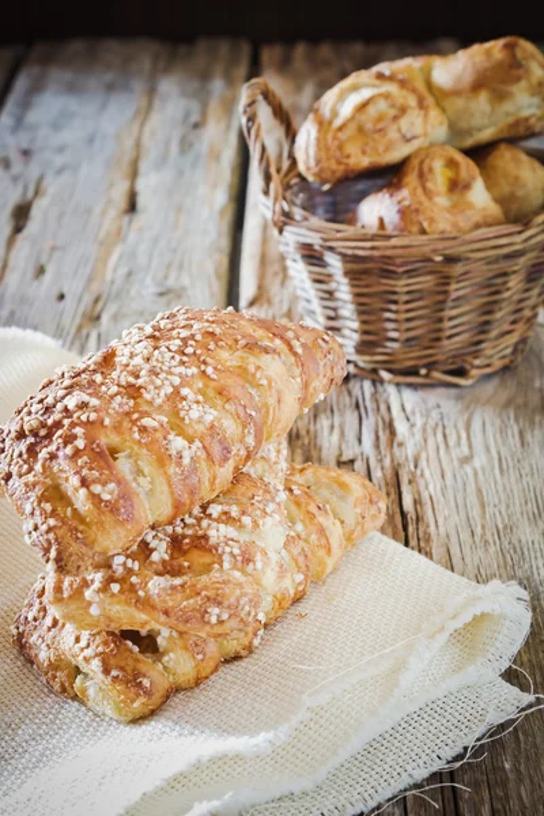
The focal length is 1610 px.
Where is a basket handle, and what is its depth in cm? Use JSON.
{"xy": [259, 147], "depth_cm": 87.5}
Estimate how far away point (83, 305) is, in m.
1.020
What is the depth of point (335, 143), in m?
0.880
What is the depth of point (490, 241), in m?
0.839
